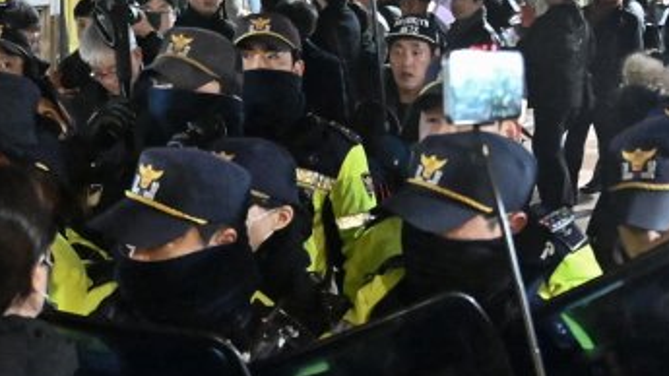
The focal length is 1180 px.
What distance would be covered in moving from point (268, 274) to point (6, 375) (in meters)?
2.08

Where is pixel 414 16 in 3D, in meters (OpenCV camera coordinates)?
(0.57, -1.26, 8.82)

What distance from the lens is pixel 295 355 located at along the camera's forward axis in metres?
2.19

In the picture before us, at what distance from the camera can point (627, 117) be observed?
6708 millimetres

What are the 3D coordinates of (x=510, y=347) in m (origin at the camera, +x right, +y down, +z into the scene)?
(0.38, 0.35, 2.57)

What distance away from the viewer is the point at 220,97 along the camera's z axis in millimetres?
5019

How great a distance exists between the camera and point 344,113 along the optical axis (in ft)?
25.1

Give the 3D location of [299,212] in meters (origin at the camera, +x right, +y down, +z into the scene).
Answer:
(-0.13, 0.09, 4.22)

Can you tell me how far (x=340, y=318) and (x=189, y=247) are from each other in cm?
95

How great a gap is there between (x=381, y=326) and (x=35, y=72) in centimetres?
441

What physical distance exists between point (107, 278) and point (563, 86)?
5.86 m

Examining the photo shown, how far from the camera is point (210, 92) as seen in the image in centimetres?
500

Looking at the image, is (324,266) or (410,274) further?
(324,266)

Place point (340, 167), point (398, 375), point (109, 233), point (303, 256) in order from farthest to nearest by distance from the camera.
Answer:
1. point (340, 167)
2. point (303, 256)
3. point (109, 233)
4. point (398, 375)

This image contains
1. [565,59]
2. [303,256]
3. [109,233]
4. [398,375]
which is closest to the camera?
[398,375]

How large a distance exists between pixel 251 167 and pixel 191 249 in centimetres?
95

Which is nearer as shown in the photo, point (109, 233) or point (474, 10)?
point (109, 233)

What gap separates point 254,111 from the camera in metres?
5.63

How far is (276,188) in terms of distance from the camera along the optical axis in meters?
3.85

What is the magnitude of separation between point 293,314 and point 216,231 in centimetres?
77

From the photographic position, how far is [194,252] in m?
2.90

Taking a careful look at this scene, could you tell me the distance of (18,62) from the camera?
584 cm

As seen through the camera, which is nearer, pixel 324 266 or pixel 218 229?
pixel 218 229
